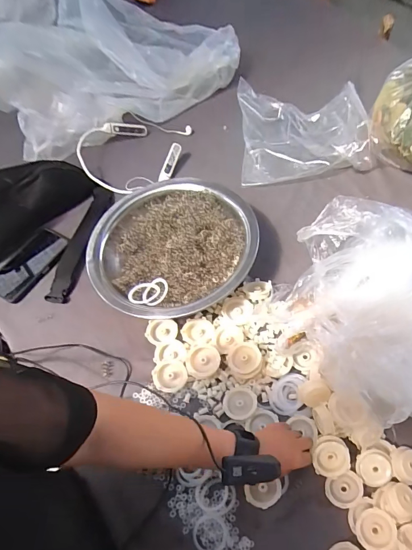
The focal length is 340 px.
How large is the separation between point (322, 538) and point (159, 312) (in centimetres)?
43.0

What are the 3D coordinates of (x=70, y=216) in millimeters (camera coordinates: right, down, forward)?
(-282, -108, 860)

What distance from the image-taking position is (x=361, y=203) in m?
0.56

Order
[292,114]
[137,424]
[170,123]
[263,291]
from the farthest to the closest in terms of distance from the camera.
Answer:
[170,123]
[292,114]
[263,291]
[137,424]

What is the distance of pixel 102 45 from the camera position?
42.11 inches

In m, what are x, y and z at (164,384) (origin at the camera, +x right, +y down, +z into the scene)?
(-0.068, 0.186, 0.567)

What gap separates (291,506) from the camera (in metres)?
0.44

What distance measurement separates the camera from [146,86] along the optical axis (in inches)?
41.11

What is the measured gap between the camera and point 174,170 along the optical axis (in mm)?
928

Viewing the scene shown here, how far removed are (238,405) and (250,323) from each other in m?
0.16

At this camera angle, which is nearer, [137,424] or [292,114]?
[137,424]

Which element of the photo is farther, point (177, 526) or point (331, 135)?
point (331, 135)

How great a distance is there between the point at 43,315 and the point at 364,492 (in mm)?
652

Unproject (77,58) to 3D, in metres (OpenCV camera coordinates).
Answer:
(-0.286, -0.489, 1.031)

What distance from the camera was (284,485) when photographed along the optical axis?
452mm

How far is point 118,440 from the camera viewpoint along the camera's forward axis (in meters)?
0.34

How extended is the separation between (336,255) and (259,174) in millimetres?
330

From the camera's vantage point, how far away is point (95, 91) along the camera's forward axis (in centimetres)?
105.7

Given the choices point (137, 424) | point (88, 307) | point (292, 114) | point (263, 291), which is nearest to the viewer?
point (137, 424)

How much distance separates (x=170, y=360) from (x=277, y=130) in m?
0.56

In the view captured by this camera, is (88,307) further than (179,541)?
Yes

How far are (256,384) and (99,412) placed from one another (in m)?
0.28

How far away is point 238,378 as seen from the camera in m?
0.56
